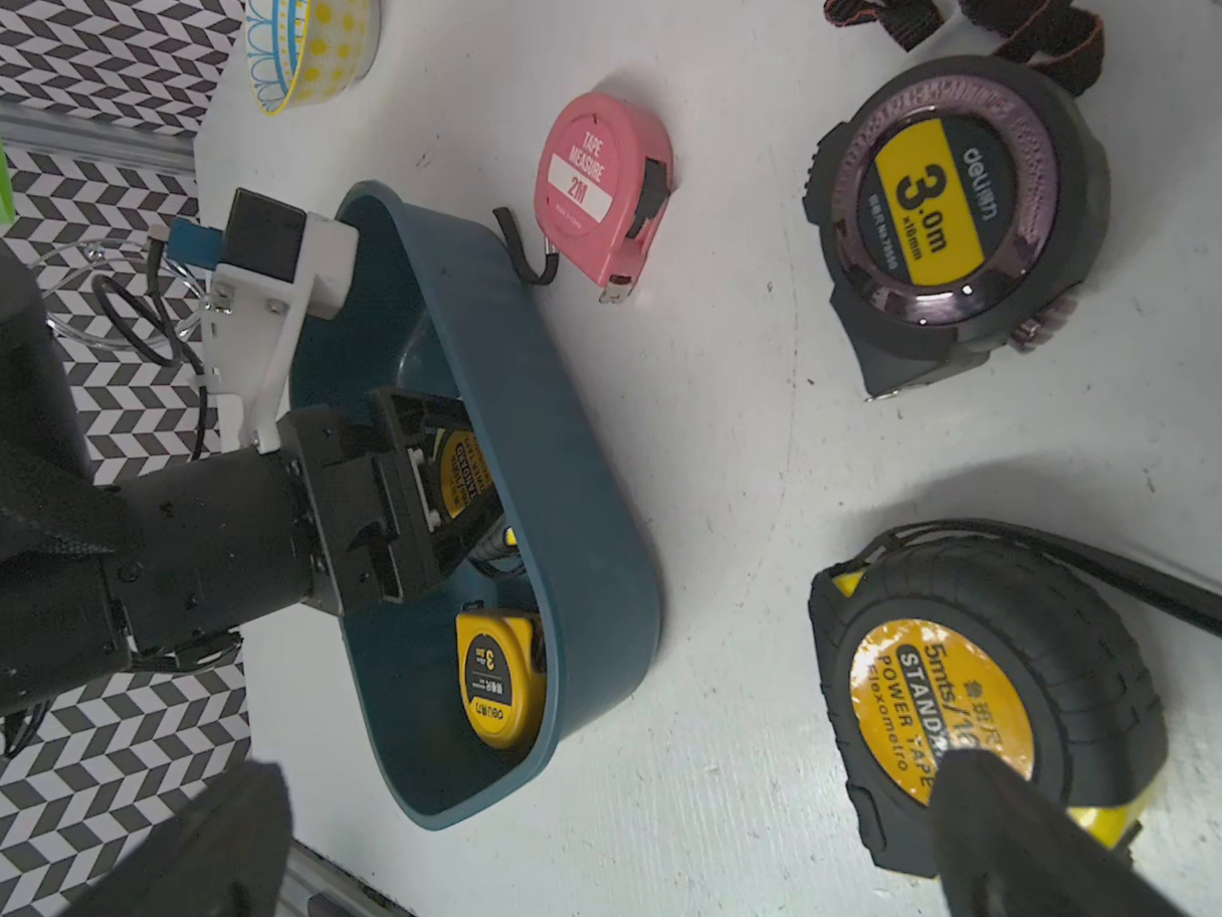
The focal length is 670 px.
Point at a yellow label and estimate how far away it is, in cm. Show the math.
Location: (934, 700)
Endpoints: (859, 725), (1013, 685)
Apparent size = sqrt((1013 - 859)**2 + (725 - 685)**2) = 159 px
Actual size ~ 3.6 cm
Distance = focal length * actual size / apparent size = 670 * 3.6 / 159 = 15.2 cm
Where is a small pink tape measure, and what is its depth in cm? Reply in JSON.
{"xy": [606, 180], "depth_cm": 23.7}
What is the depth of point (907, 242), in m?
0.147
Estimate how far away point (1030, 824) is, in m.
0.078
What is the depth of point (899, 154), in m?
0.148
